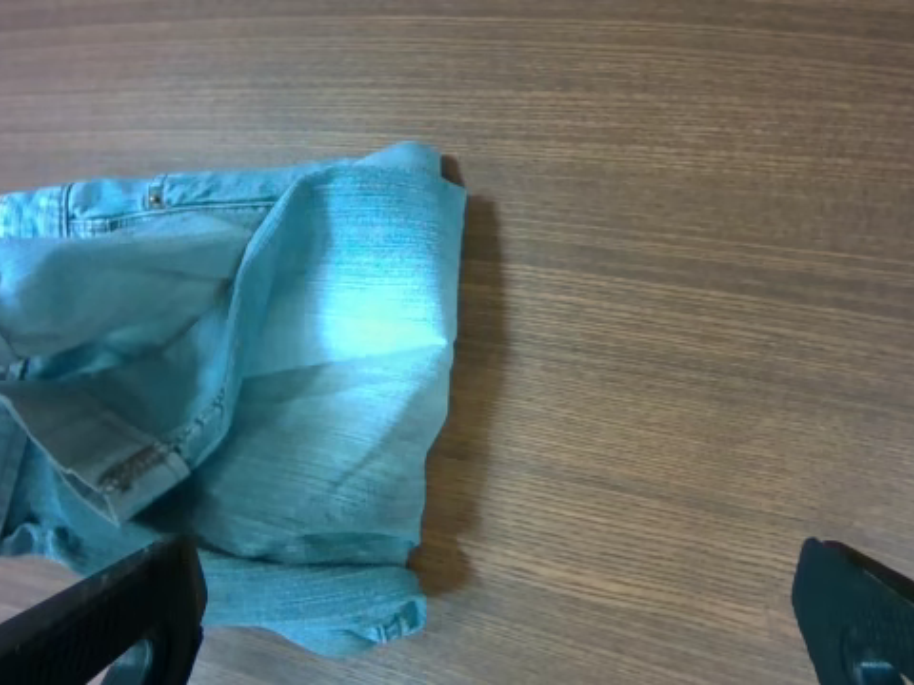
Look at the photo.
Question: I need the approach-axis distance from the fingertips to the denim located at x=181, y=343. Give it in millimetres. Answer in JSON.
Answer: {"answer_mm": 193}

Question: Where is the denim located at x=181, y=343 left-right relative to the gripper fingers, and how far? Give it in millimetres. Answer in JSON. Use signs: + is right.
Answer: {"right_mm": -159}

